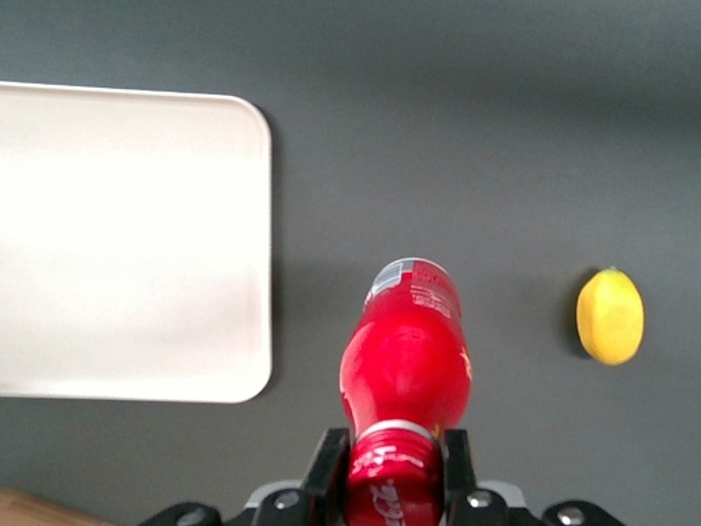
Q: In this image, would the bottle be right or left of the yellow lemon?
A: left
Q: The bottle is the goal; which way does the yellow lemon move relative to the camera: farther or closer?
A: closer
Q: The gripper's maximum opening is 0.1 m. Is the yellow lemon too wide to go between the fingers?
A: no
